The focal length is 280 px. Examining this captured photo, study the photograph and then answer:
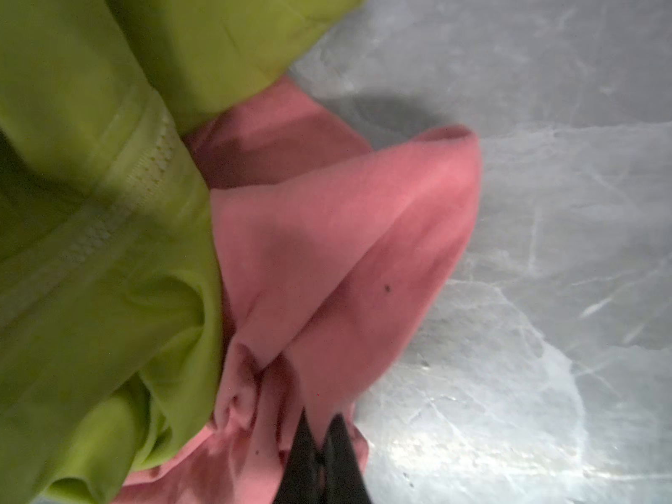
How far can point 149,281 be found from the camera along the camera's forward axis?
0.283 ft

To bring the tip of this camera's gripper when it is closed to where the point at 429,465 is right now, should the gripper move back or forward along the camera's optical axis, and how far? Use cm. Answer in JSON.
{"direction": "forward", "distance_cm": 3.1}

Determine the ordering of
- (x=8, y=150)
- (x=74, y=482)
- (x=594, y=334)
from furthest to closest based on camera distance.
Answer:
(x=594, y=334)
(x=74, y=482)
(x=8, y=150)

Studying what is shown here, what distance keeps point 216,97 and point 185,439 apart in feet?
0.381

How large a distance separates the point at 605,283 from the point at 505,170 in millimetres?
55

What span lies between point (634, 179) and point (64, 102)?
18.2 cm

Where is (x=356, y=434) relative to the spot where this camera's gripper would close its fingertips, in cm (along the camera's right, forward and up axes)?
(1.3, 1.9, -1.6)

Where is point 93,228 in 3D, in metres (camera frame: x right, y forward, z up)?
(-0.070, 0.078, 0.006)

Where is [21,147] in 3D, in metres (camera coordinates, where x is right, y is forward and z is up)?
(-0.077, 0.066, 0.024)

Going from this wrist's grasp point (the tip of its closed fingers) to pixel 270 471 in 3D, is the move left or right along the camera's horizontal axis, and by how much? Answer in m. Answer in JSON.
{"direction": "left", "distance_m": 0.019}

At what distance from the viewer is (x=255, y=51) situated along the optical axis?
10.1 centimetres

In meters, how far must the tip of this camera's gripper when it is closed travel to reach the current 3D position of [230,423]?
0.040

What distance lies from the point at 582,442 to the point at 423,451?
2.40 inches

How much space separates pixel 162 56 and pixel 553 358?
0.573 feet

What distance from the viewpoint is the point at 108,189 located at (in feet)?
0.260

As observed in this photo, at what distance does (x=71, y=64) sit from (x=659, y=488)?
0.747 ft

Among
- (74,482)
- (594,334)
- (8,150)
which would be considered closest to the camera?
(8,150)

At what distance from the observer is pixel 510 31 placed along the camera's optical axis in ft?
0.375

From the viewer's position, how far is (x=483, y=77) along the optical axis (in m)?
0.116

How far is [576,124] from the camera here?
0.112m

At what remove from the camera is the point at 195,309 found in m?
0.090

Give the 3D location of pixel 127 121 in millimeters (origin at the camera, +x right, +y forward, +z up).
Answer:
(-58, 76, 34)

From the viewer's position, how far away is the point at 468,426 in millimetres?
121

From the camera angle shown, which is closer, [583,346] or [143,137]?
[143,137]

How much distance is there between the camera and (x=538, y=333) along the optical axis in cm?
11.6

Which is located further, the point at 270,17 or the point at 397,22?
the point at 397,22

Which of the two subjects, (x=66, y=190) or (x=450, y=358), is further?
(x=450, y=358)
